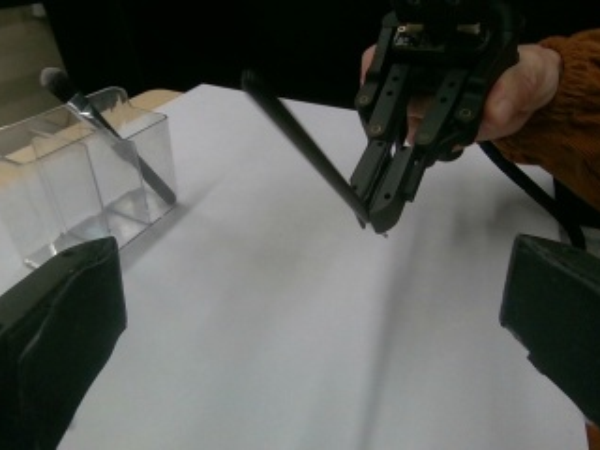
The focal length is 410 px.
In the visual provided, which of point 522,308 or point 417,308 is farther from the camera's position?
point 417,308

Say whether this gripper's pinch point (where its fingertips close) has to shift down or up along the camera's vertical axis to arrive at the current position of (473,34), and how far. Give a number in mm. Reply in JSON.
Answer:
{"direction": "up", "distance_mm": 107}

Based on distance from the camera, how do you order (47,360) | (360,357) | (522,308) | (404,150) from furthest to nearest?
(360,357), (404,150), (522,308), (47,360)

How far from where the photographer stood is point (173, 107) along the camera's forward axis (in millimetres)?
560

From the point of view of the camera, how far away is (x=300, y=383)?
0.236m

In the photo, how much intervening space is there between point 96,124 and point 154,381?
20.4cm

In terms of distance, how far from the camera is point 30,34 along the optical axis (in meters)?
1.368

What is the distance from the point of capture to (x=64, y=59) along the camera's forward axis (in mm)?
1205

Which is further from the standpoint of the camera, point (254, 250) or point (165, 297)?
point (254, 250)

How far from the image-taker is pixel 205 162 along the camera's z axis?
441mm

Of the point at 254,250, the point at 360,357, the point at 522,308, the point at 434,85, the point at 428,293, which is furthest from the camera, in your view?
the point at 254,250

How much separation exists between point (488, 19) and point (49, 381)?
0.794 ft

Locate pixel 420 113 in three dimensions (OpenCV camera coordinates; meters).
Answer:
(0.069, -0.064, 0.237)

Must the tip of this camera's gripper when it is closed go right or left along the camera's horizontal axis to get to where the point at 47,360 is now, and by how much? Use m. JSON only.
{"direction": "left", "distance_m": 0.042}

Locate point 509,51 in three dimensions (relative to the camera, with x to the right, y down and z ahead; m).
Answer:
(0.106, -0.088, 0.214)

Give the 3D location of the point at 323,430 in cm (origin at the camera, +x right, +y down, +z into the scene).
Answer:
(1.2, 10.8, 21.5)

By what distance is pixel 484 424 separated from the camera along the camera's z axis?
0.737 ft

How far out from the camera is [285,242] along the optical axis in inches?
13.37

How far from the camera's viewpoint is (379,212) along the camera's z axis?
0.638 feet

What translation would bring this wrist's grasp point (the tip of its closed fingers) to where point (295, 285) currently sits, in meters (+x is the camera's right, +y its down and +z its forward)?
(-0.006, 0.037, 0.185)

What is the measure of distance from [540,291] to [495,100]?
155 millimetres

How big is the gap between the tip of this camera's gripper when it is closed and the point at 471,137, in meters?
0.133

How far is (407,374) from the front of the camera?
246mm

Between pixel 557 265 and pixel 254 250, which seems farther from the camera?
pixel 254 250

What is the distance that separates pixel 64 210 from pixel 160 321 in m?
0.096

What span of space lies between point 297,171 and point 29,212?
0.845ft

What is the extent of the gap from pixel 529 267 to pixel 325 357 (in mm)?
183
